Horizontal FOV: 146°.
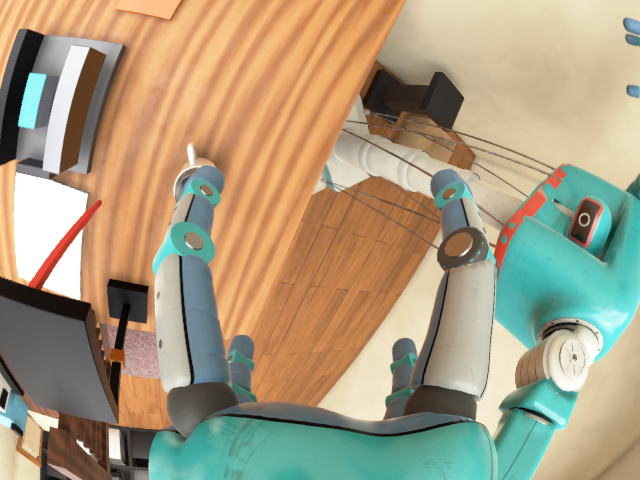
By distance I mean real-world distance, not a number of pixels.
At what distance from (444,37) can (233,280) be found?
3.838ft

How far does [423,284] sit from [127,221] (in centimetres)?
237.1

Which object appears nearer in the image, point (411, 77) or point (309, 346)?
point (411, 77)

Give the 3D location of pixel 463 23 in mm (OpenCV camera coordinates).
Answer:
(502, -758, 537)

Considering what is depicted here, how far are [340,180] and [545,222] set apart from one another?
1002 millimetres

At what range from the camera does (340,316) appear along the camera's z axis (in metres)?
2.194

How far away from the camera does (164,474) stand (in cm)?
2.7

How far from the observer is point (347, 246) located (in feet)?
5.938

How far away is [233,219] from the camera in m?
0.544

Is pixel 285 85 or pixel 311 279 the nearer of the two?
pixel 285 85

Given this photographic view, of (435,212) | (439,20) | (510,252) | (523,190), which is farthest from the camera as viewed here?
(435,212)

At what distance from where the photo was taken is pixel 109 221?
40.9 centimetres

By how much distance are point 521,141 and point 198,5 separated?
1701mm

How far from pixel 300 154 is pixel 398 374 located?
50.4cm

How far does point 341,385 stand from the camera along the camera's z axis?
2.848 meters

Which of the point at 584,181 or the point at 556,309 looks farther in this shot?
the point at 584,181

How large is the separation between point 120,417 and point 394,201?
145.32 inches

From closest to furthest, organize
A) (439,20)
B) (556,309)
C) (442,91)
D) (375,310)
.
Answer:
(556,309) → (439,20) → (442,91) → (375,310)

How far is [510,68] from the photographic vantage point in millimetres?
610

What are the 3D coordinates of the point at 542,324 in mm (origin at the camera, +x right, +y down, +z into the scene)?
(346, 132, 265)

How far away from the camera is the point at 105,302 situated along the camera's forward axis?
47.6cm

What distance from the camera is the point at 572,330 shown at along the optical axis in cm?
20.9

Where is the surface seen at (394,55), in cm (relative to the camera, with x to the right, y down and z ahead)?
(39.9, -98.8, 104.7)
